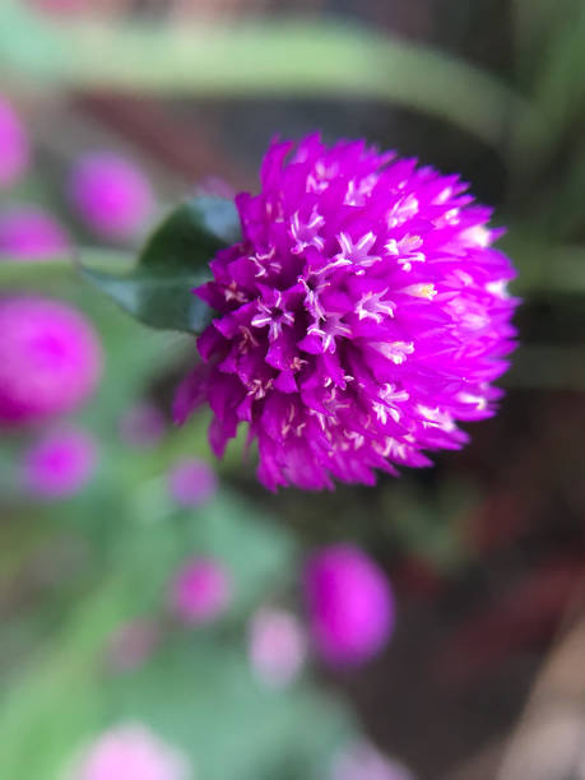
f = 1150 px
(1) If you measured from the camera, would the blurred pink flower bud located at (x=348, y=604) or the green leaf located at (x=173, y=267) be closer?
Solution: The green leaf
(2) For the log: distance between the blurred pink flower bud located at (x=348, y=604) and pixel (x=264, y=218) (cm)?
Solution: About 10.0cm
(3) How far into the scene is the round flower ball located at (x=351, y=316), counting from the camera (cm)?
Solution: About 7.5cm
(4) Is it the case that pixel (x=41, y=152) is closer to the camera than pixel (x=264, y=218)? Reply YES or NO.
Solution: NO
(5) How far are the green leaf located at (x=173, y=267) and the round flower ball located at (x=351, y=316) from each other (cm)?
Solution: About 1.4cm
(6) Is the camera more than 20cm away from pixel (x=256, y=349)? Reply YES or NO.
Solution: NO
